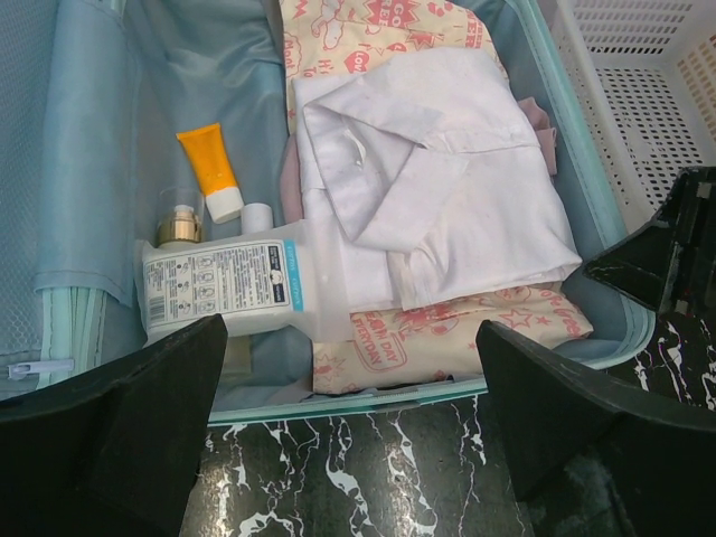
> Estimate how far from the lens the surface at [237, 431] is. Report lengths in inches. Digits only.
14.9
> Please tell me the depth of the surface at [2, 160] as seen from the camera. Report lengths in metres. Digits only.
0.272
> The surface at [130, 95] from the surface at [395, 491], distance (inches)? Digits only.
16.3
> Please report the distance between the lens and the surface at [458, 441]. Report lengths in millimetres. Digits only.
397
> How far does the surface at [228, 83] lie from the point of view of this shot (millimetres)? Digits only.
489
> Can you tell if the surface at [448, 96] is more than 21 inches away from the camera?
no
